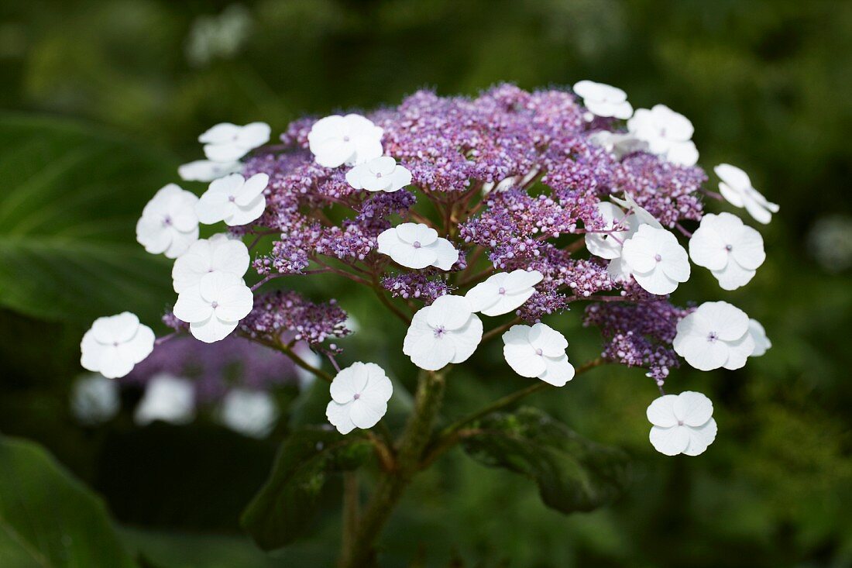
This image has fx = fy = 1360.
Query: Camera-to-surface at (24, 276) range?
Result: 22.5 inches
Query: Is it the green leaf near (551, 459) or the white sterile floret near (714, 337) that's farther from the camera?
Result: the green leaf
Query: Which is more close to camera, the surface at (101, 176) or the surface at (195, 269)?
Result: the surface at (195, 269)
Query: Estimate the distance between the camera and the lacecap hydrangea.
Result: 17.0 inches
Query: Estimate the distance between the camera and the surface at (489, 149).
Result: 17.3 inches
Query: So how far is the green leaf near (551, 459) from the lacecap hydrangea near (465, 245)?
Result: 4.0 inches
